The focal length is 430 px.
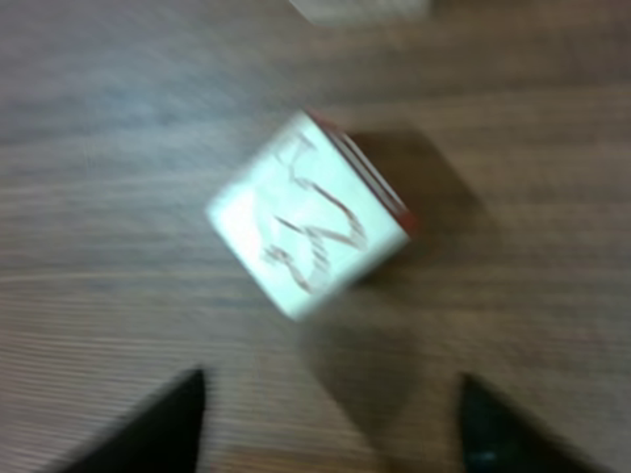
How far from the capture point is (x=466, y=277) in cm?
10.7

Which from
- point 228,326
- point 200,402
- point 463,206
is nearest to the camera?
point 200,402

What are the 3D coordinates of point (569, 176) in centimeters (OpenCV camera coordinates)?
(6.0, -1.4, 9.7)

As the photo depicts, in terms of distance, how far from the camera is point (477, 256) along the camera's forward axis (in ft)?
0.346

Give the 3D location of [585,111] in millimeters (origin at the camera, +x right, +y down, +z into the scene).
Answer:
(62, -29, 94)

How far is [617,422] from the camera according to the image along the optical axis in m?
0.101

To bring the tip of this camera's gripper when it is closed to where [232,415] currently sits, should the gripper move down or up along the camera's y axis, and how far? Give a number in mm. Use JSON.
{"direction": "down", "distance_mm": 21}

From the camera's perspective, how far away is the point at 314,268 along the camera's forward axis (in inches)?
3.38

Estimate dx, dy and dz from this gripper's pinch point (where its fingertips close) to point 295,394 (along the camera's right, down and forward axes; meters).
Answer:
(-0.010, 0.012, 0.032)

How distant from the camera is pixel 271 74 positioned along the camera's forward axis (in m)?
0.115

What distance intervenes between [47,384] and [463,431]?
146mm

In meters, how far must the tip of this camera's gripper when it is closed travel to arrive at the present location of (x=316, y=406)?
0.034

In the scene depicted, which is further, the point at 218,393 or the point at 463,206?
the point at 218,393

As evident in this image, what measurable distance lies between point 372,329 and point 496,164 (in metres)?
0.053

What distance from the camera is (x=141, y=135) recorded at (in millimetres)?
130

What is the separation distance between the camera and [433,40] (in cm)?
10.2

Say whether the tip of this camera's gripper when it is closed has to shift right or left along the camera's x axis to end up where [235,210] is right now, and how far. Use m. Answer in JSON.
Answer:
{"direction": "left", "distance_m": 0.020}

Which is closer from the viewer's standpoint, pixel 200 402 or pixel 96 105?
pixel 200 402

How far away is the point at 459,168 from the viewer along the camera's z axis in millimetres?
104

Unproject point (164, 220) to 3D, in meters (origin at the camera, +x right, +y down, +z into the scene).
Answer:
(-0.046, -0.005, 0.131)

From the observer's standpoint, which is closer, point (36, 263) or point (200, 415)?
point (200, 415)

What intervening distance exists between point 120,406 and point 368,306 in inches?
3.75

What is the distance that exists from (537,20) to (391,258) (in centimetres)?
6.6

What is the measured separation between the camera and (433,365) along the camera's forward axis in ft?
0.370

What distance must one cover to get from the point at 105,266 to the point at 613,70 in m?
0.151

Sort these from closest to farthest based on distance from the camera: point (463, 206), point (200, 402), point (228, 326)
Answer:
1. point (200, 402)
2. point (463, 206)
3. point (228, 326)

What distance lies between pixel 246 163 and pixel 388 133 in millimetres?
41
